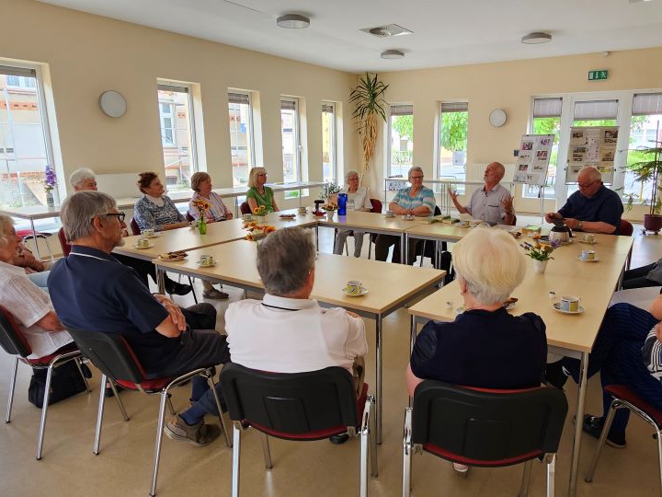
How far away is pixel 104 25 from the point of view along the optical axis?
618cm

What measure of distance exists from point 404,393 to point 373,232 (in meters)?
1.85

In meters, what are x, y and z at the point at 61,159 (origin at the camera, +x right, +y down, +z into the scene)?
(-3.27, -1.08, 6.03)

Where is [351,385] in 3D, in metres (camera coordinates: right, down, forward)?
(0.07, 0.43, 1.50)

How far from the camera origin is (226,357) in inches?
88.6

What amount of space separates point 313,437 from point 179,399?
1.39 meters

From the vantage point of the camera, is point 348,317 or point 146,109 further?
point 146,109

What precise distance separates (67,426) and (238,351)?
152 centimetres

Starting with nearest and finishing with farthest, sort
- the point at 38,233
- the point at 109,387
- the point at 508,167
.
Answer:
the point at 109,387 → the point at 38,233 → the point at 508,167

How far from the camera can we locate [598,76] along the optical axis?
805 centimetres

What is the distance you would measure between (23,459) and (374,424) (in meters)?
1.62

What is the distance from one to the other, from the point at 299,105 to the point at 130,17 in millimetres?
3852

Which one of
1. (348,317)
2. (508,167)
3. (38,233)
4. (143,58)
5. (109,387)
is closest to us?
(348,317)

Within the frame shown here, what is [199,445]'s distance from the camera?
2328 mm

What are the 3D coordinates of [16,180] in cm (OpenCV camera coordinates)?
(-375, -81, 596)

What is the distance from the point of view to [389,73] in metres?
10.2

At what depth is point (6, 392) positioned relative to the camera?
115 inches

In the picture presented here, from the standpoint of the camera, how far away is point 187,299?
4552mm

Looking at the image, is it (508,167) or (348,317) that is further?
(508,167)

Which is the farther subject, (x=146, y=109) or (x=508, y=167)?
(x=508, y=167)

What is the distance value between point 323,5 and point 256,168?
2053 millimetres

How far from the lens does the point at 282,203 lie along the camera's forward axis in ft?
30.7

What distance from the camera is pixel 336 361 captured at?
1.55m
